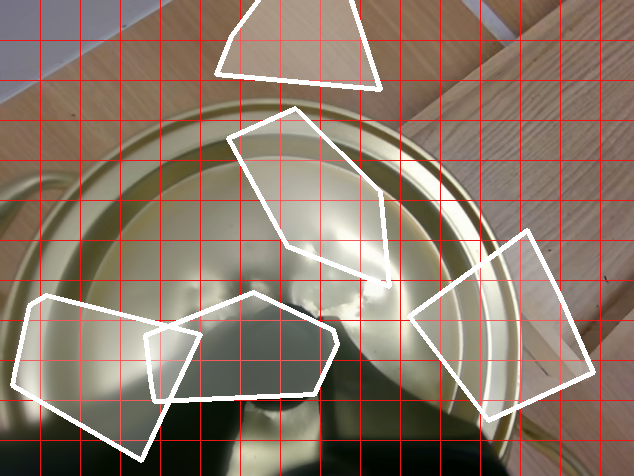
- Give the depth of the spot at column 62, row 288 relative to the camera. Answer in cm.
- 12.1 cm
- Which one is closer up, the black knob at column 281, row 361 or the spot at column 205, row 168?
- the black knob at column 281, row 361
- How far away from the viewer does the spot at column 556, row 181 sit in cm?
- 22.6 cm
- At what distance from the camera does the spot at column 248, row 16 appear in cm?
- 22.9 cm
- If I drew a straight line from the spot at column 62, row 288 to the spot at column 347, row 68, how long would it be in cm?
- 18.8 cm
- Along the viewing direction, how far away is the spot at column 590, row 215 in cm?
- 22.5 cm
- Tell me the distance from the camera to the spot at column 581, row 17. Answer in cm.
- 24.6 cm
